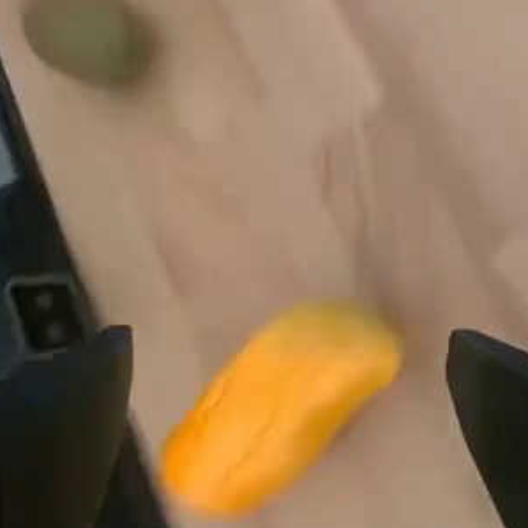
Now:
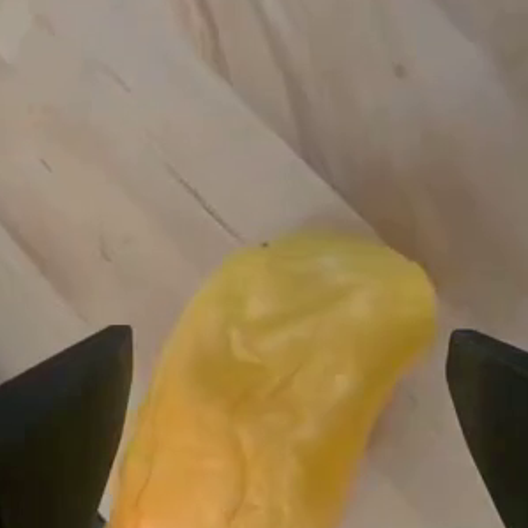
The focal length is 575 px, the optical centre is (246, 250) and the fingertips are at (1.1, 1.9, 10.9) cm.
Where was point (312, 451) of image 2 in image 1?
[316, 411]
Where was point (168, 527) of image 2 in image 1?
[224, 427]
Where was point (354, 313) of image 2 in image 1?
[359, 349]
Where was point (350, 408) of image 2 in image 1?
[342, 396]
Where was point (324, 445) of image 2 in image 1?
[323, 411]
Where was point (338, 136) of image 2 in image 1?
[378, 261]
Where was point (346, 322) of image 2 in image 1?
[354, 352]
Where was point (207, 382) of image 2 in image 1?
[271, 358]
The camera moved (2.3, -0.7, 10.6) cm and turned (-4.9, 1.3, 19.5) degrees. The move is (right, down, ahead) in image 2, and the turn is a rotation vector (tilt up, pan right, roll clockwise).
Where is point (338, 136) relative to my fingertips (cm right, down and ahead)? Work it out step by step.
In image 1: (378, 261)
Lens distortion: small, but there's too little parallax to triangulate reliably
Estimated depth ≈ 14.2 cm
Right of the camera = (x - centre x) × depth / focal length = (338 - 246) × 14.2 / 575 = 2.3 cm
Down from the camera = (y - centre y) × depth / focal length = (136 - 250) × 14.2 / 575 = -2.8 cm
Offset = (right, down, depth) - fingertips = (2.3, -2.8, 14.2) - (1.1, 1.9, 10.9) = (1.2, -4.7, 3.3) cm
If I closed now, would that point be between the fingertips? no
